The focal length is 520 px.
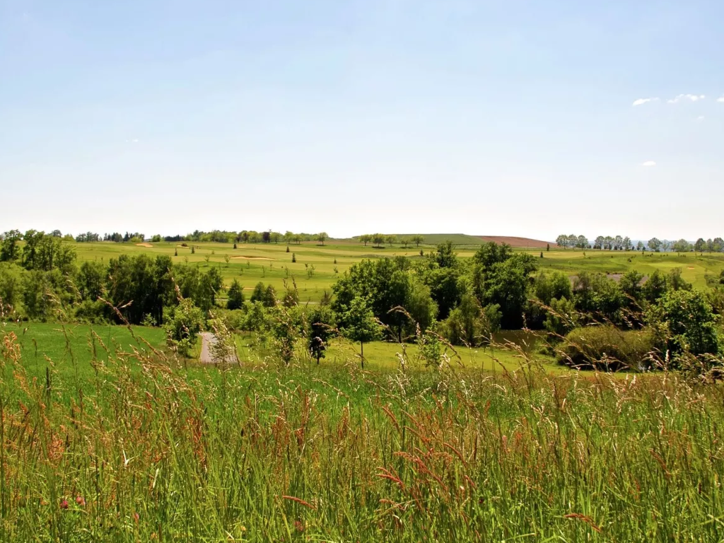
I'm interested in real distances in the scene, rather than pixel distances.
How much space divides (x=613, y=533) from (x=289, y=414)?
2.34 m

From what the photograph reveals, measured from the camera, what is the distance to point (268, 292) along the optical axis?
794 cm

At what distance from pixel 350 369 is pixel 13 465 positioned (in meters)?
2.88

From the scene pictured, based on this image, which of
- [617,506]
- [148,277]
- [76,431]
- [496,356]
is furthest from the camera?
[148,277]

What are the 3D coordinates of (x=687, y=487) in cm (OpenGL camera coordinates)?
(176, -118, -287)

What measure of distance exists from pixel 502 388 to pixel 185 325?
5908 millimetres

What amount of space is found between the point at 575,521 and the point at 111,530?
7.67 feet

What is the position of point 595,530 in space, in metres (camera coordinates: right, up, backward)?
(1.09, -1.21, -2.47)

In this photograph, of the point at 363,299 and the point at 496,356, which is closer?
the point at 496,356

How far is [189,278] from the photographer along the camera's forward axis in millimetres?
74874

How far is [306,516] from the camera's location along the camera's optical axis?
269 cm

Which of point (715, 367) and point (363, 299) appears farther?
point (363, 299)

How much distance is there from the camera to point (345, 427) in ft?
12.9

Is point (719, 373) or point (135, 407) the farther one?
point (719, 373)

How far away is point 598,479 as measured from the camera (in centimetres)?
308

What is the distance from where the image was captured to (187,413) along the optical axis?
12.9 feet

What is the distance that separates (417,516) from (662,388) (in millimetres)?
3720

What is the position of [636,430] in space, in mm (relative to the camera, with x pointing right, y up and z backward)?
(2191, -1278, -4234)

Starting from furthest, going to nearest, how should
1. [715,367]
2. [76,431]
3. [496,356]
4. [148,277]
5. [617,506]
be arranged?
[148,277] > [496,356] > [715,367] > [76,431] > [617,506]

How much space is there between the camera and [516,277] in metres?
75.8

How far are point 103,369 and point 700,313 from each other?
4393 centimetres

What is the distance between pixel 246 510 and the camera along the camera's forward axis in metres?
2.91

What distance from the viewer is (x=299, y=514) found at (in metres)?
2.79
